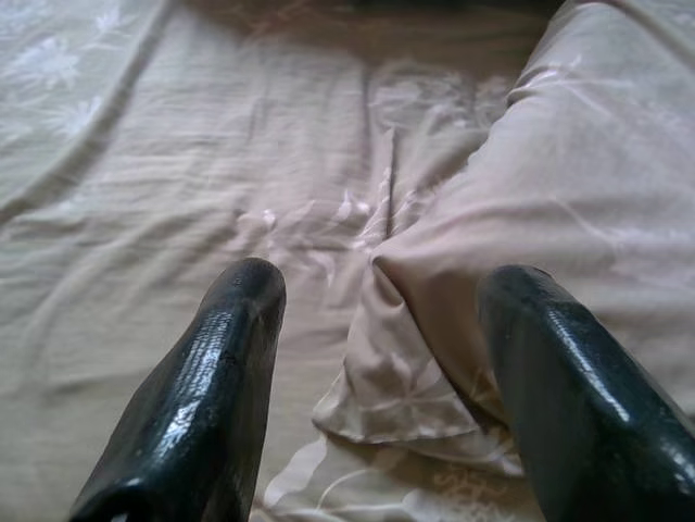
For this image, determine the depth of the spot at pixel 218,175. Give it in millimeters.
427

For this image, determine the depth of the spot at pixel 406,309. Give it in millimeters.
296

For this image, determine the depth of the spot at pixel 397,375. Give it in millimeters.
288

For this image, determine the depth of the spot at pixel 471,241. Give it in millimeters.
284

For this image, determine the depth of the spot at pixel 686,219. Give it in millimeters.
297

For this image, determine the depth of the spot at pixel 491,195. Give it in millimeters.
314

